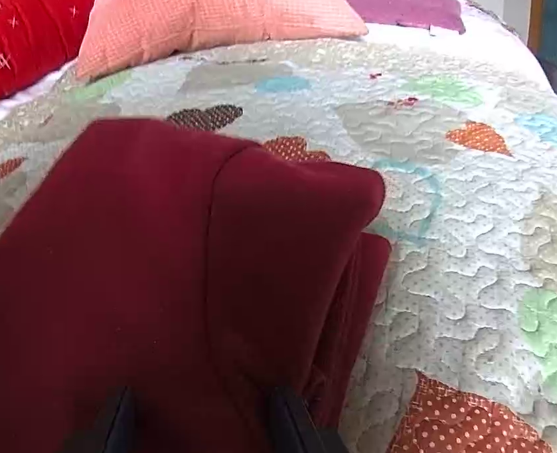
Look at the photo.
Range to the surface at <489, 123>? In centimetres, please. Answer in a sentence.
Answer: From the lens, the surface at <489, 123> is about 35.5 centimetres away.
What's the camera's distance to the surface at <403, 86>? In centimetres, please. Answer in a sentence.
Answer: The z-distance from the camera to the surface at <403, 86> is 41.4 centimetres.
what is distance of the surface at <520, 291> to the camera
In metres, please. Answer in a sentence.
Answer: In camera coordinates, the surface at <520, 291> has a depth of 0.205 metres.
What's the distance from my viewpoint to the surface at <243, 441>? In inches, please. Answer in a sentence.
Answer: Measured from the camera, the surface at <243, 441> is 4.1 inches away.
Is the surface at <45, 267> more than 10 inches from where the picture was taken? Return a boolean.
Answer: False
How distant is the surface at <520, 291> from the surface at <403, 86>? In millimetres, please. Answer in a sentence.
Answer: A string stretched from the surface at <403, 86> to the surface at <520, 291> would measure 278 millimetres.
